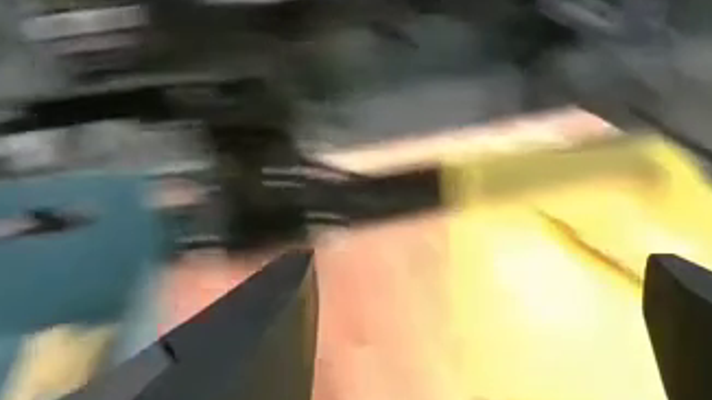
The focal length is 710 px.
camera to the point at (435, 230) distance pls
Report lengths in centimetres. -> ~62.4 cm
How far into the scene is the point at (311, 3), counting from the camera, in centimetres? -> ~33.2 cm
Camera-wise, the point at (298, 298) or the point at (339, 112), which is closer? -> the point at (298, 298)
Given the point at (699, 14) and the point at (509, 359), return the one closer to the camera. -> the point at (509, 359)
